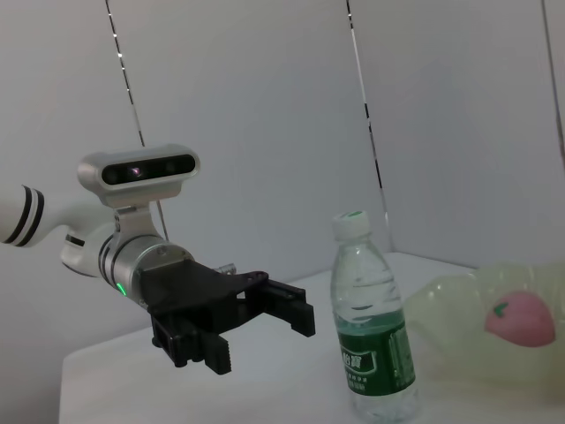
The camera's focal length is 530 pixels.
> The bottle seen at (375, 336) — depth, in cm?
About 43.6 cm
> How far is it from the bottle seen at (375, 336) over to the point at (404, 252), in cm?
About 53.7 cm
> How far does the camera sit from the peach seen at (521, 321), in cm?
About 50.8 cm
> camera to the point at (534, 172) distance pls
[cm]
About 65.5 cm
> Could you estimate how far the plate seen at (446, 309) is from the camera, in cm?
About 57.6 cm
